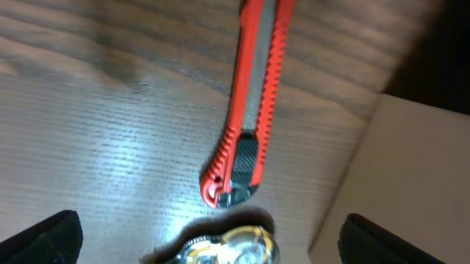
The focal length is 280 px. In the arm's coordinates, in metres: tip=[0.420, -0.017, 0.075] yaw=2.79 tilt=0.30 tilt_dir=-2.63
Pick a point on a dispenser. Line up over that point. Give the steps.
Dispenser: at (221, 256)
Where the gripper would land: (180, 154)
Offset right in the image ≈ 0.026 m
Offset up in the image ≈ -0.074 m
Image right, in the arm's axes = (cos(yaw), sin(yaw)) = (cos(2.79), sin(2.79)) = (-0.939, 0.344)
Image up, in the arm's axes = (-sin(yaw), cos(yaw)) = (-0.344, -0.939)
Move = offset right × image right + offset up × image up = 0.026 × (-0.939, 0.344) + (-0.074) × (-0.344, -0.939) = (0.001, 0.078) m
Goal = tip + move = (0.420, -0.017) + (0.001, 0.078) = (0.421, 0.061) m
Distance to move = √(0.001² + 0.078²) = 0.078 m
Lined up before moving (within 0.02 m)? 0.078 ≥ 0.02, so no
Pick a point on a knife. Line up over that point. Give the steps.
Knife: at (255, 85)
Where the gripper would land: (180, 154)
Offset right in the image ≈ 0.041 m
Offset up in the image ≈ 0.042 m
Image right, in the arm's axes = (cos(yaw), sin(yaw)) = (cos(2.79), sin(2.79)) = (-0.939, 0.344)
Image up, in the arm's axes = (-sin(yaw), cos(yaw)) = (-0.344, -0.939)
Move = offset right × image right + offset up × image up = 0.041 × (-0.939, 0.344) + 0.042 × (-0.344, -0.939) = (-0.053, -0.025) m
Goal = tip + move = (0.420, -0.017) + (-0.053, -0.025) = (0.367, -0.042) m
Distance to move = √((-0.053)² + (-0.025)²) = 0.059 m
Lined up before moving (within 0.02 m)? 0.059 ≥ 0.02, so no
